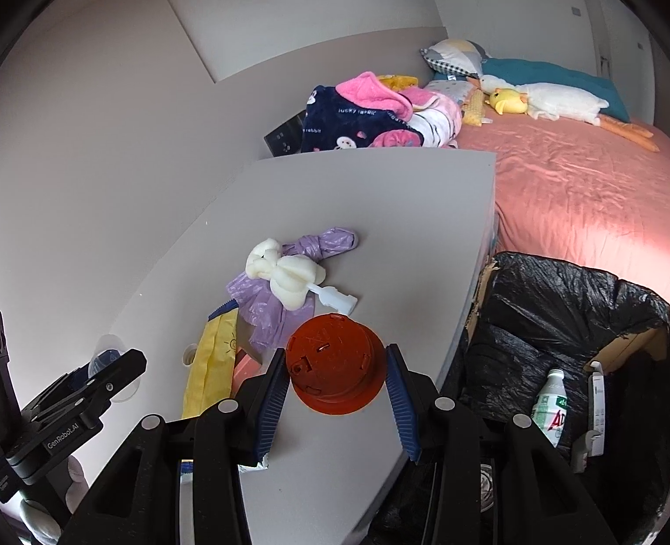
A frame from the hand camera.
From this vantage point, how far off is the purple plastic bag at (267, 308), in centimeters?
22.7
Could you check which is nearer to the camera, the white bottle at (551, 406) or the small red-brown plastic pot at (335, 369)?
small red-brown plastic pot
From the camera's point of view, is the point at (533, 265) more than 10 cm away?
yep
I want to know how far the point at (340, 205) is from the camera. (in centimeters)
32.2
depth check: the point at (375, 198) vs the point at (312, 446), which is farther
point at (375, 198)
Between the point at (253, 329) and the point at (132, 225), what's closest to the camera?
point at (253, 329)
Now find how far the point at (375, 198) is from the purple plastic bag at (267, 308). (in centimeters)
17.9
